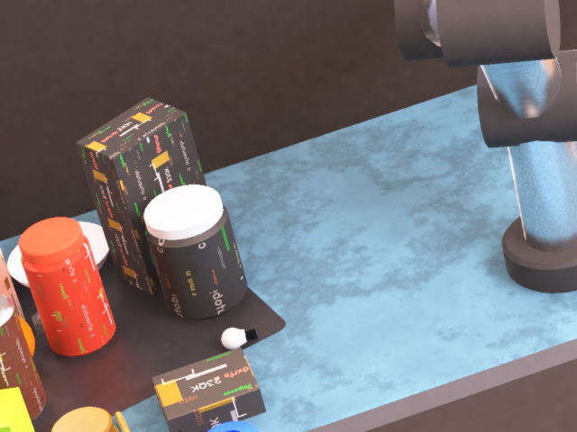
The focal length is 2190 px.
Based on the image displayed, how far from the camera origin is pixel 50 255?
6.920 ft

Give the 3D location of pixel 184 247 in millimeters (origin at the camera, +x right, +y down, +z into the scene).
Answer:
(-101, 31, 2132)

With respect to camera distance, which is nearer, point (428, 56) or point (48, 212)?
point (428, 56)

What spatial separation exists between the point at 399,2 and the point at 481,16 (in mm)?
411

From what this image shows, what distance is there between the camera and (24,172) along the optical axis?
102.26 inches

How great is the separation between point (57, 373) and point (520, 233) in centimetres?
47.7

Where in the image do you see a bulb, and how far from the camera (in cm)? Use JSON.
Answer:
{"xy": [238, 337], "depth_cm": 212.3}

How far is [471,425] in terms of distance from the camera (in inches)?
56.75

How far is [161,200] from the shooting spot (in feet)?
7.127

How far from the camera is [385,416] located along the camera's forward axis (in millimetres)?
1429

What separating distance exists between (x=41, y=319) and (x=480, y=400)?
825 mm

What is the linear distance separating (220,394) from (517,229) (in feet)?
1.128

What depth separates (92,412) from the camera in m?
1.934

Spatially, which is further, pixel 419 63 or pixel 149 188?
pixel 419 63

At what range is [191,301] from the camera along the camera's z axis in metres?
2.168

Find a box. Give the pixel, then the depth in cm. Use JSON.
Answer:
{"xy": [209, 393], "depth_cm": 203.6}

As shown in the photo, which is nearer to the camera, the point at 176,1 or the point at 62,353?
the point at 62,353

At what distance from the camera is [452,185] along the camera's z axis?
2294mm

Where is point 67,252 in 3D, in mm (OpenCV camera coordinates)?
(-214, 35, 2114)
